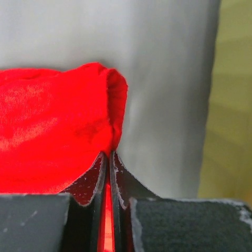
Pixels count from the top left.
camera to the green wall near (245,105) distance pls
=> about 9.8 centimeters
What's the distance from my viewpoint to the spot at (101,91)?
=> about 12.9 centimeters
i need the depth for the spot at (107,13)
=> about 12.5 centimeters
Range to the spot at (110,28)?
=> about 12.8 centimeters
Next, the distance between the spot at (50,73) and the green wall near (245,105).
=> about 10.8 centimeters
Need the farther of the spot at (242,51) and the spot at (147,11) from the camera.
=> the spot at (147,11)
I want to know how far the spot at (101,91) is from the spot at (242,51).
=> about 7.7 centimeters
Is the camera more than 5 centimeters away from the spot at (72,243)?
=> no
